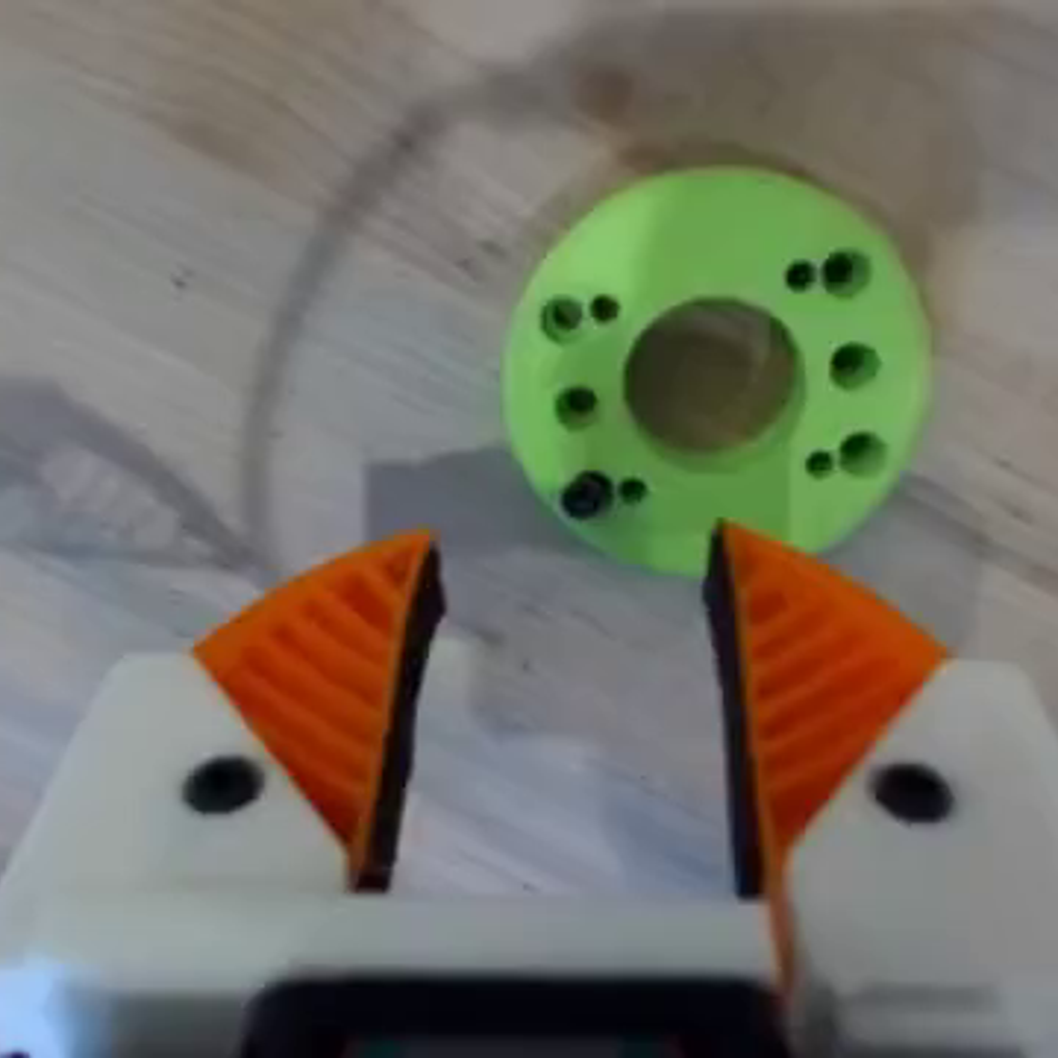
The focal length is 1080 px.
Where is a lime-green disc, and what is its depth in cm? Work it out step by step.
Location: (709, 236)
Edge pixels: (506, 410), (923, 322)
Size in pixels = √((923 − 506)² + (410 − 322)²) = 426 px
Physical size ≈ 8.8 cm
Distance = focal length × physical size ÷ size in pixels = 1080 × 8.8 ÷ 426 = 22.3 cm
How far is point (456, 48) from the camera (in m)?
0.231
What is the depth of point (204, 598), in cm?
27.4
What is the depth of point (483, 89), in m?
0.233
